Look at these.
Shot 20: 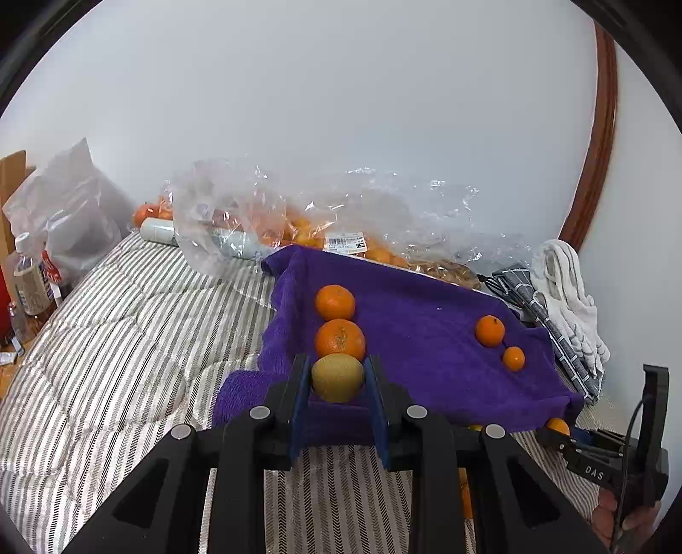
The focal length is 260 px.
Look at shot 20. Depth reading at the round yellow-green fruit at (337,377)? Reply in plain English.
The round yellow-green fruit at (337,377) sits about 4.3 inches away.
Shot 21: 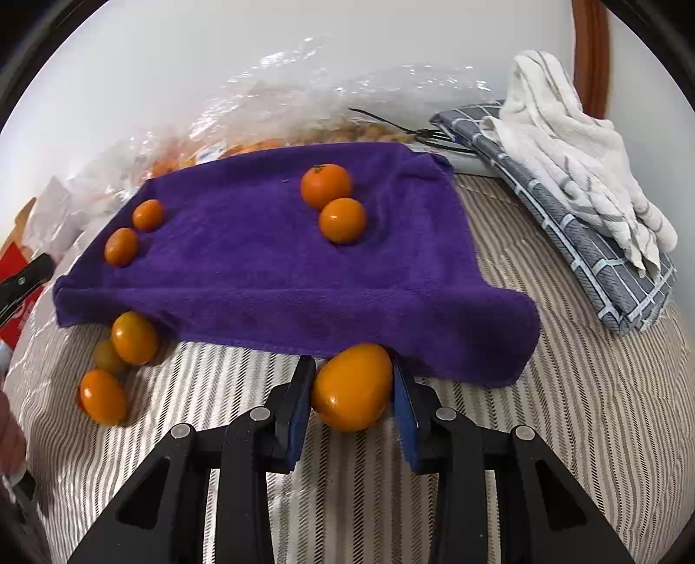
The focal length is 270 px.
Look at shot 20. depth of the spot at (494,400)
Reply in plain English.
That's 8.6 inches.
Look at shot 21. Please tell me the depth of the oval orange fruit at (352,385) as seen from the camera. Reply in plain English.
Maybe 3.8 inches.
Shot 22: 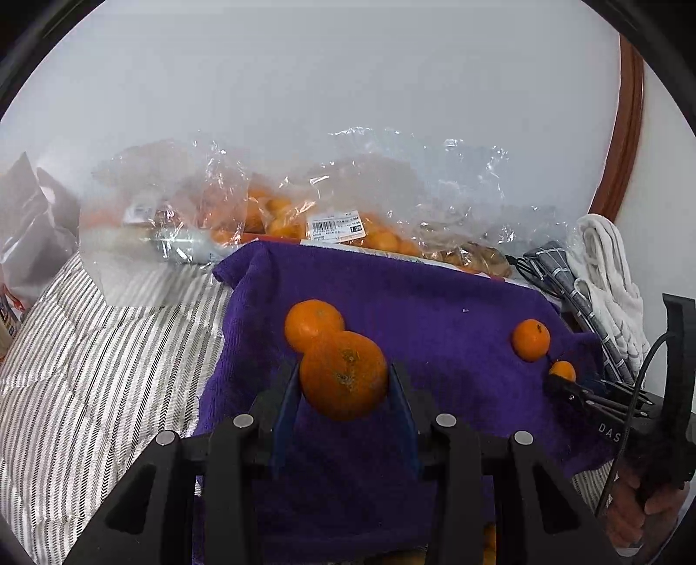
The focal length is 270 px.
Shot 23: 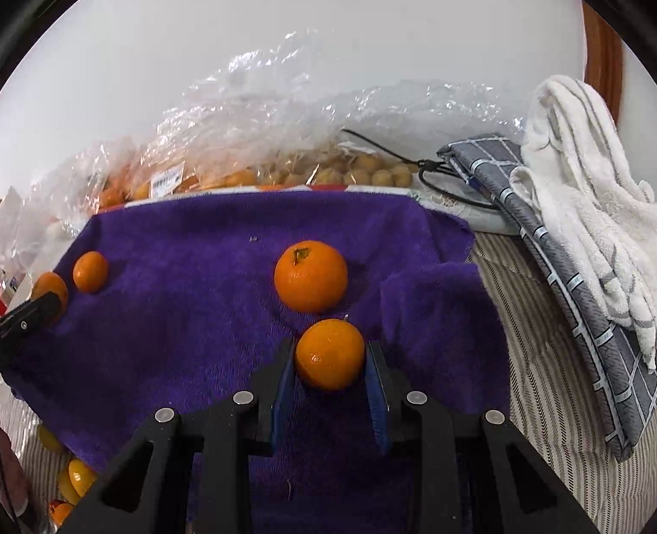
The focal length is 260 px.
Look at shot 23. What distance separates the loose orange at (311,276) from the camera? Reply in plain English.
It's roughly 5.3 inches from the lens.
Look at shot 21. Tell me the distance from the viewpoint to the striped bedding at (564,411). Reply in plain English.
Depth: 3.9 inches.
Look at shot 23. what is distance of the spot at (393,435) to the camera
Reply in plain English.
It's 2.5 inches away.
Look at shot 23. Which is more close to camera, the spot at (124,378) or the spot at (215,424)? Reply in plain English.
It looks like the spot at (215,424) is nearer.
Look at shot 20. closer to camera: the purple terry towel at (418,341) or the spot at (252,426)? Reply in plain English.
The spot at (252,426) sits closer.
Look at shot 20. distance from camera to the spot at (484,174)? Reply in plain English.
Around 16.7 inches.
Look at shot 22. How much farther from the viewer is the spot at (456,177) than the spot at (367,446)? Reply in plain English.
Roughly 6.4 inches.
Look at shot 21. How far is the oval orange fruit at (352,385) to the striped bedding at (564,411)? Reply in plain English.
Roughly 4.6 inches.
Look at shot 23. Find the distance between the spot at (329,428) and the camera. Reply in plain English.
About 4.1 inches from the camera.
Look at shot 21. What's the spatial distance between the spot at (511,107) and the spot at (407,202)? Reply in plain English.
Estimated: 10.3 inches.
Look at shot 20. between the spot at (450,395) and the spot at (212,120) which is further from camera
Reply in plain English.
Farther: the spot at (212,120)
